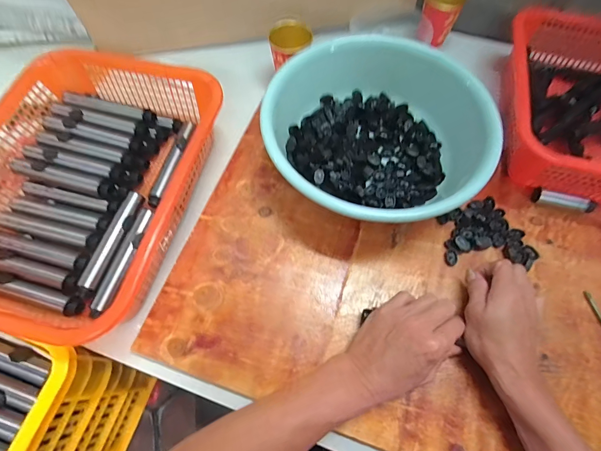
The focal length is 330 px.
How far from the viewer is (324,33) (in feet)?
1.943

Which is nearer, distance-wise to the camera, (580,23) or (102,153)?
(102,153)

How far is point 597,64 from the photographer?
0.588 meters

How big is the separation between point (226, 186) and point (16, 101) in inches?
12.39

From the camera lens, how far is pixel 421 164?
0.492 metres

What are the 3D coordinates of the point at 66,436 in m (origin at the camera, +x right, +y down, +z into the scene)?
(-0.295, 0.267, 0.419)

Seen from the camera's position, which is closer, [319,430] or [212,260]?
[319,430]

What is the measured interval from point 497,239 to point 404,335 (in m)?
0.221

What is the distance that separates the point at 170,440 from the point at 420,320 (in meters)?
0.911

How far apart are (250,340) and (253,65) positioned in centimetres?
49.3

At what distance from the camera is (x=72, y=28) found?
641 mm

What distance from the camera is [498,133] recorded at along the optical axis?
1.366 feet

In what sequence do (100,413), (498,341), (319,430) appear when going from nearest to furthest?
1. (319,430)
2. (498,341)
3. (100,413)

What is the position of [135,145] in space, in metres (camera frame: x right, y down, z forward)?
(-0.243, -0.118, 0.489)

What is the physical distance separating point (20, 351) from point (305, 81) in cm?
49.7

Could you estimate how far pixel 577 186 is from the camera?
461 mm

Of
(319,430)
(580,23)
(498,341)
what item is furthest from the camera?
(580,23)

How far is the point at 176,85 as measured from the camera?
1.660 ft

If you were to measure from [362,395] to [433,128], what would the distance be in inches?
15.73

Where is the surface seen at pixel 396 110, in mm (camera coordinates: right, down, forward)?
(154, -186, 535)

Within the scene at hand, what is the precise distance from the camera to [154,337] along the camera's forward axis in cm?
40.0

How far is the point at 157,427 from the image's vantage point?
3.062 feet

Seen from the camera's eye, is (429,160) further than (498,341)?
Yes
